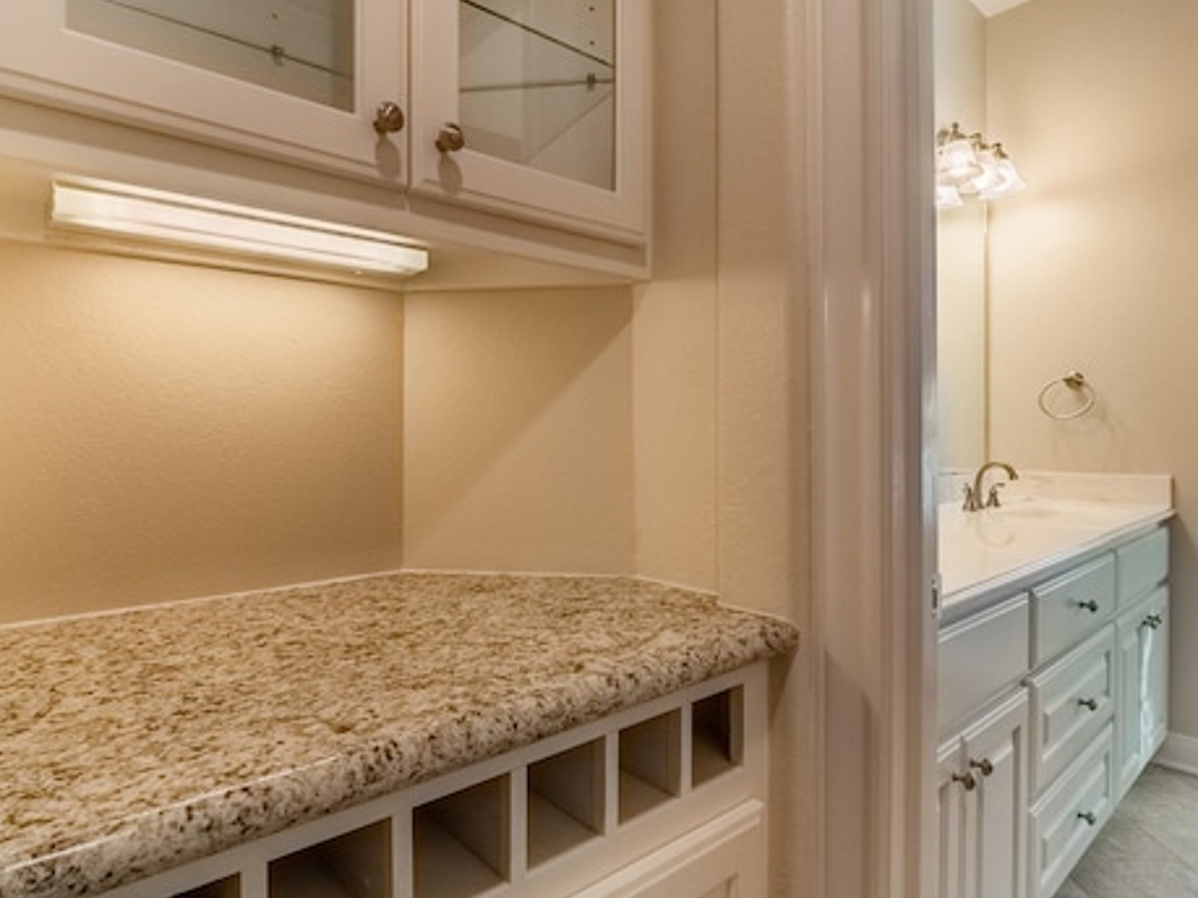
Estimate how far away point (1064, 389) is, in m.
2.391
